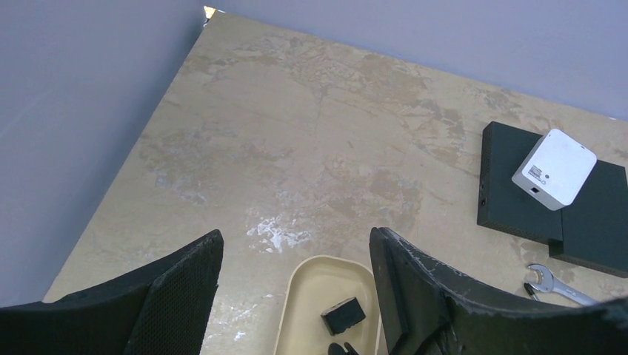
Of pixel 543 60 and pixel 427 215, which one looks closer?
pixel 427 215

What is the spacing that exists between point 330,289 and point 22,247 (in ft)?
1.103

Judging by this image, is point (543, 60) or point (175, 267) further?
point (543, 60)

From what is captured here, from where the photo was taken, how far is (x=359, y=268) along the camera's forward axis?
0.367 meters

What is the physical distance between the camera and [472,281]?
8.7 cm

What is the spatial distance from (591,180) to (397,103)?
0.952 feet

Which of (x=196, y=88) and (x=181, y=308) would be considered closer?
(x=181, y=308)

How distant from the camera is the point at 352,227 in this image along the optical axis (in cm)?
40.7

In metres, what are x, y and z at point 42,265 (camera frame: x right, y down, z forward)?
(-0.316, 0.098, 0.359)

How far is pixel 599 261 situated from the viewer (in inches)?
15.46

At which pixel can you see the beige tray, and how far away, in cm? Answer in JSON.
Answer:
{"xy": [318, 276], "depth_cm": 37.9}

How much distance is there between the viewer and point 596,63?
0.458m

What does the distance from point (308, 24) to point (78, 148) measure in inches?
14.93

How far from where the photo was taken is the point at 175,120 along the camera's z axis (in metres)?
0.447

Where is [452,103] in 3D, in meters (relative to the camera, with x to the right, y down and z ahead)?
(0.213, -0.121, 0.503)

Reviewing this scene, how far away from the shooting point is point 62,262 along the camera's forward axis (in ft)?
1.232

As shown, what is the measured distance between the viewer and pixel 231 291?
363 millimetres

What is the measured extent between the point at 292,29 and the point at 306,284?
1.361 feet
